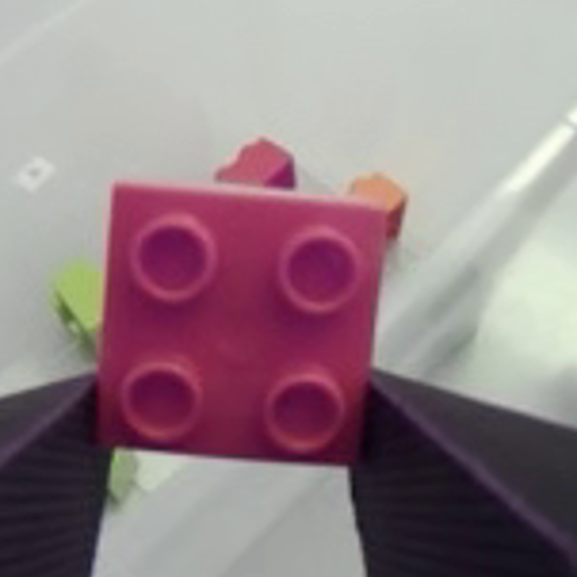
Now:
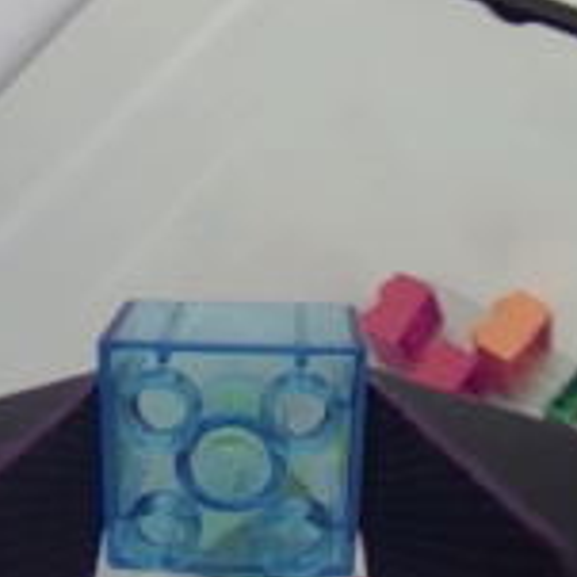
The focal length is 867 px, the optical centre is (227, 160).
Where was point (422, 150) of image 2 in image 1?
[306, 12]
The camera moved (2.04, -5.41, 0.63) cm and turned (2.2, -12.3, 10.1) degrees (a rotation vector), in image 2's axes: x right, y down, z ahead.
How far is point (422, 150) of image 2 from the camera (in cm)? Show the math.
In image 1: (306, 12)
Lens distortion: small
Without the rotation = (306, 12) rotated by (-2.2, 12.3, -10.1) degrees = (473, 12)
Disparity in y = 12 - 150 = -138 px
Pixels from centre = 12 - 160 = -148 px
Depth = (focal length * move down - pixels from centre * move ahead) / disparity = (867 * (-5.41) - (-148) * 0.63) / (-138) = (-4690.47 - (-93.24)) / (-138) = -4597.23 / (-138) = 33.3 cm
